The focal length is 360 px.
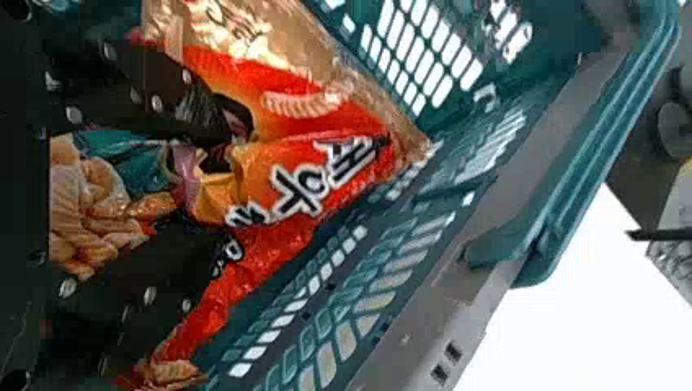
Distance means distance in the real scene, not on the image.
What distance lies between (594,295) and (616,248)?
6.3cm

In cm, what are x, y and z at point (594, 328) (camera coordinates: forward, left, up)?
(32.9, -23.3, -12.7)

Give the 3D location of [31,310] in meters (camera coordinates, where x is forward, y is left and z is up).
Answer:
(0.077, 0.069, -0.026)

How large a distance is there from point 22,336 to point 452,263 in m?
0.13

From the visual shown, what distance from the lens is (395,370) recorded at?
11.9 centimetres

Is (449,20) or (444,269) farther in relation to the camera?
(449,20)

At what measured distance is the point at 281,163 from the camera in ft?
0.62

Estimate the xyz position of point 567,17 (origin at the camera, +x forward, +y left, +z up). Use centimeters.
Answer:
(23.4, -14.8, 11.9)

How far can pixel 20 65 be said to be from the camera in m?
0.08

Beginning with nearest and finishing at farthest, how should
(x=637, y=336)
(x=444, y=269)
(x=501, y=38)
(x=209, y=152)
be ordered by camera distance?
1. (x=444, y=269)
2. (x=209, y=152)
3. (x=501, y=38)
4. (x=637, y=336)

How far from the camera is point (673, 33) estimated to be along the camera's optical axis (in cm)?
20.6

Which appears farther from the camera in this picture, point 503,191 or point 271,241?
point 271,241

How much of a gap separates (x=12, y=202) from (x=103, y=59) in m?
0.05

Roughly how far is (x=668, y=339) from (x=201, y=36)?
0.51 meters

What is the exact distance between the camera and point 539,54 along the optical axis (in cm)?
26.3

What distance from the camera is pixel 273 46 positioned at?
0.21 metres

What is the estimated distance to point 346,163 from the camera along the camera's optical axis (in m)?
0.22

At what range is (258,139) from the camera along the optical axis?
18.4 cm

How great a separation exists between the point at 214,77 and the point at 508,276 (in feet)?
0.54

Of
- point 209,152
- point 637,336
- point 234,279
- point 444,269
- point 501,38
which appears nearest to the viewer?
point 444,269

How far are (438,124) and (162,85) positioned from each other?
0.26 m

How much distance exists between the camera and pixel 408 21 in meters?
0.28

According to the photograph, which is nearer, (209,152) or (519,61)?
(209,152)
